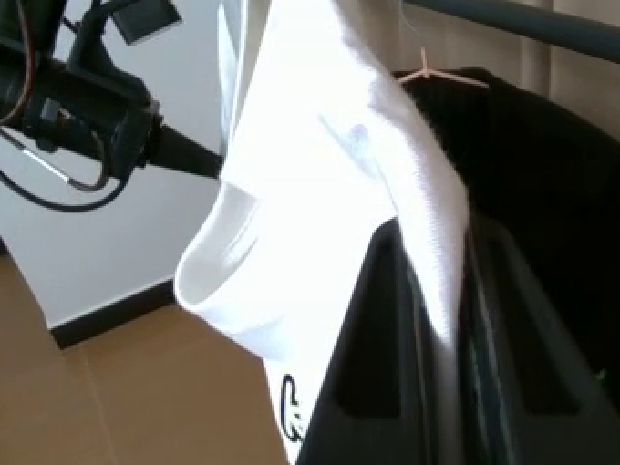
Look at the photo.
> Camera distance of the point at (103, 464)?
~1.71 metres
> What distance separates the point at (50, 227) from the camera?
~2.03 metres
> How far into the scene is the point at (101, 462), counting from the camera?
~1.71 metres
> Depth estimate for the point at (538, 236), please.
~0.64 metres
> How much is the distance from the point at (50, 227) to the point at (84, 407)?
~0.59 metres
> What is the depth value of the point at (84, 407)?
~1.91 metres
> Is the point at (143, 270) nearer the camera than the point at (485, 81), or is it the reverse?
the point at (485, 81)
